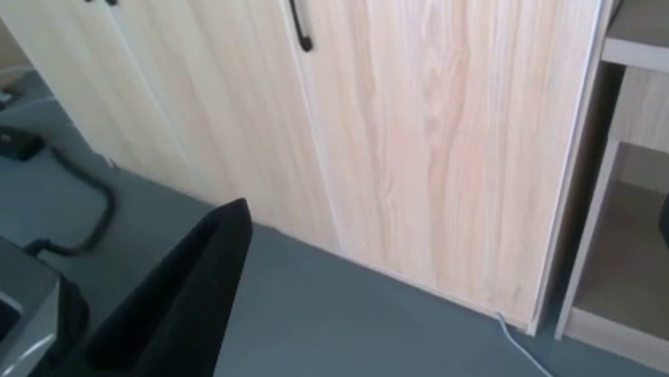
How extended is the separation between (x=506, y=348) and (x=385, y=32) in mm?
666

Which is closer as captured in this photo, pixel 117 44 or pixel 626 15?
pixel 626 15

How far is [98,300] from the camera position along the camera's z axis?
1.220 metres

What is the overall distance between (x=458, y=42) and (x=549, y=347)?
668mm

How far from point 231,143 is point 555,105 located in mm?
646

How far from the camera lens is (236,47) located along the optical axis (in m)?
0.888

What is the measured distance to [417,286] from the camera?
3.575ft

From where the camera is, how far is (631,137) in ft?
2.028

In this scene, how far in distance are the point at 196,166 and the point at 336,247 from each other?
1.163ft

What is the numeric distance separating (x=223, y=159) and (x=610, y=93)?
2.476 feet

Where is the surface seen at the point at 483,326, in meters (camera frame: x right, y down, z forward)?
(0.312, 0.286, 1.053)

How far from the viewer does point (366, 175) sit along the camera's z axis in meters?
0.923

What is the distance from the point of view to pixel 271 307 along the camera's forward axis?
3.826 feet

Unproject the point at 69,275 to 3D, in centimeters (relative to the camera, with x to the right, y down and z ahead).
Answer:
(-58.7, 19.9, 128.0)

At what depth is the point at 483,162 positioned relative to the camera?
2.493 ft

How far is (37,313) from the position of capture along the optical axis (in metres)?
0.974

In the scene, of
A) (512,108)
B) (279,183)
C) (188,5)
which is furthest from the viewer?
(279,183)

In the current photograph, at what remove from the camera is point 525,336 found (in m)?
1.027

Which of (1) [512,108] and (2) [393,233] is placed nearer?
(1) [512,108]

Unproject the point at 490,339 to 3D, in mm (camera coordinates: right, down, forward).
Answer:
(320, 307, 1032)

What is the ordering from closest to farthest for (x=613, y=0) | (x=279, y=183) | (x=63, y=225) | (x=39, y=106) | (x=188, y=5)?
1. (x=613, y=0)
2. (x=188, y=5)
3. (x=279, y=183)
4. (x=63, y=225)
5. (x=39, y=106)

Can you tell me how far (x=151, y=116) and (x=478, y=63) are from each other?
75.6 cm

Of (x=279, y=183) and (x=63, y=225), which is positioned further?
(x=63, y=225)
